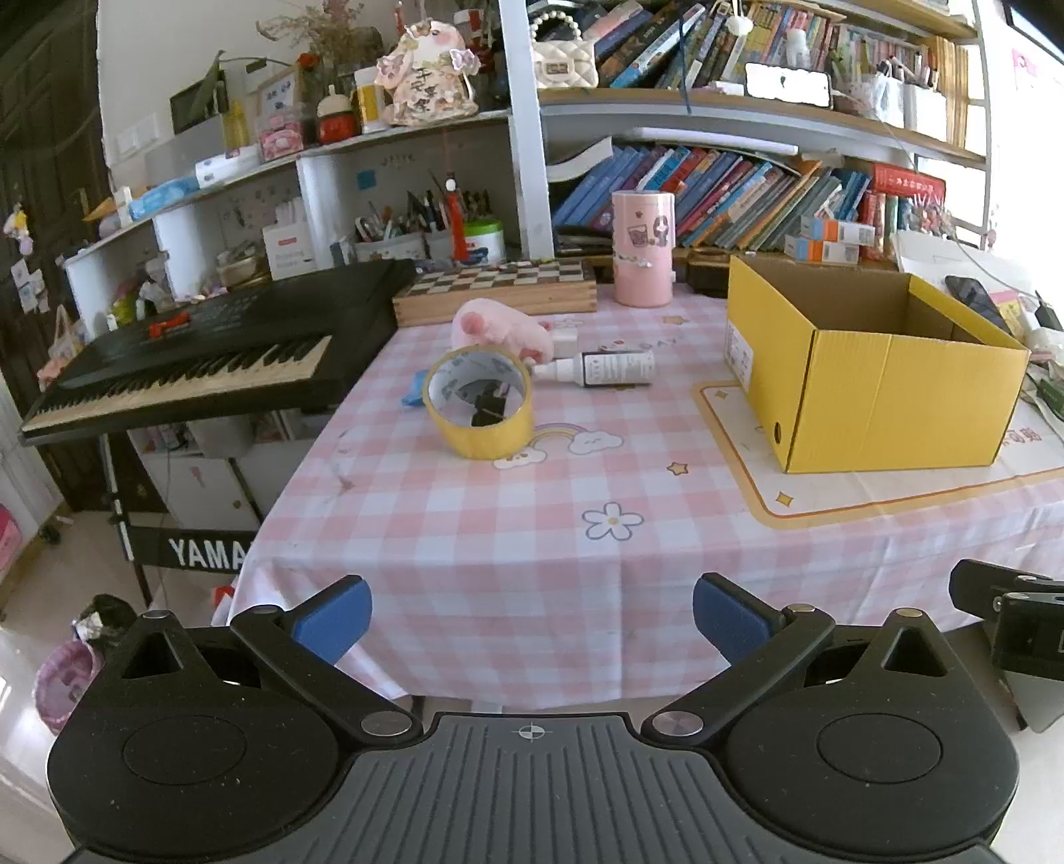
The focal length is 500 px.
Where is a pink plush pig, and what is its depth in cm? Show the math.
Pixel: (502, 328)
Edges: (452, 319), (552, 339)
Span in the image = √((552 − 452)² + (339 − 319)²) = 102 px
True span ≈ 10.3 cm
Depth = focal length × true span / span in the image = 500 × 10.3 / 102 = 50.5 cm
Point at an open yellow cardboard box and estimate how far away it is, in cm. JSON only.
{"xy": [872, 373], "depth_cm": 28.4}
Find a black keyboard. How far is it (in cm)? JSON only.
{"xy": [199, 358], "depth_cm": 66.0}
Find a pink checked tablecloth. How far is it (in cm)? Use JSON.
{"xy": [532, 532], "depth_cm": 32.3}
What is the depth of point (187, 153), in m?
0.795
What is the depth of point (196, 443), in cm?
105.6
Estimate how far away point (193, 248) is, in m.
0.879
